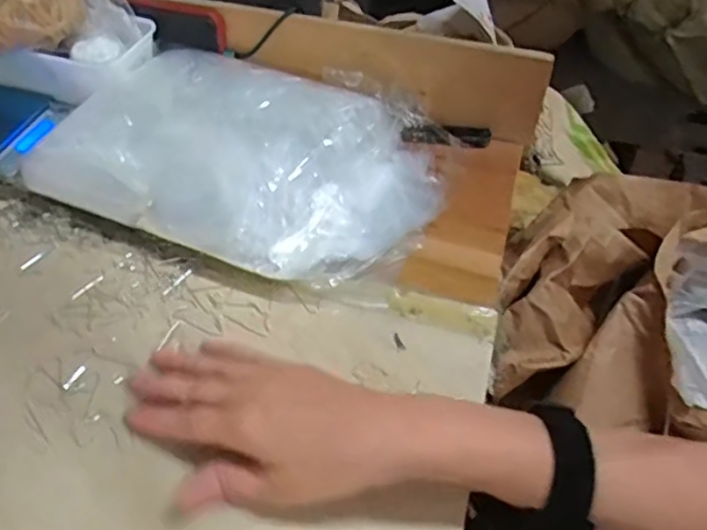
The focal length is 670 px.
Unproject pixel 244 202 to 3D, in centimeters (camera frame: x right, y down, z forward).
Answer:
(-7.6, -4.4, 46.0)

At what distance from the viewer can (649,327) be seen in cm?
54.9

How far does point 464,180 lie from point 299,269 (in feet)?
0.606

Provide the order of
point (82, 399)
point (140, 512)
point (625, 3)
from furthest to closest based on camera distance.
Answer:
point (625, 3)
point (82, 399)
point (140, 512)

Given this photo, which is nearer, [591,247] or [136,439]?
[136,439]

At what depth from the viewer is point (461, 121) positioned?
1.959 feet

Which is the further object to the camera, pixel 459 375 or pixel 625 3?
pixel 625 3

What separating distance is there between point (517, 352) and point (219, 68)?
1.119 feet

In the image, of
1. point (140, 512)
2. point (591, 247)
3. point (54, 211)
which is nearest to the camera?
point (140, 512)

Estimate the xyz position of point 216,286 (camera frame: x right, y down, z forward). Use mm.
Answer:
(-97, 15, 469)

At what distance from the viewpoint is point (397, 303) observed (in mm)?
472

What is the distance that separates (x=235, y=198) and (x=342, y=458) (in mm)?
198

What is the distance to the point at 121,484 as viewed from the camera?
0.367 m

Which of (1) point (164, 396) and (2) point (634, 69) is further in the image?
(2) point (634, 69)

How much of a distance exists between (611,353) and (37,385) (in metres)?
0.423

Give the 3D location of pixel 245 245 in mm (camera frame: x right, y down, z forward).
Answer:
(-75, -14, 459)

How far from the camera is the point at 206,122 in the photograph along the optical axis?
0.516 m

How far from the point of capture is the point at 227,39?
1.957ft

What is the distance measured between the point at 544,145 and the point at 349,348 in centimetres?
42.4

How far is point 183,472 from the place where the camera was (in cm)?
37.0

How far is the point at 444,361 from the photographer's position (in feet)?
1.458

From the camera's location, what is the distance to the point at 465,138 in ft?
1.916

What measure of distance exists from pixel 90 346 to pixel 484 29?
2.656 ft
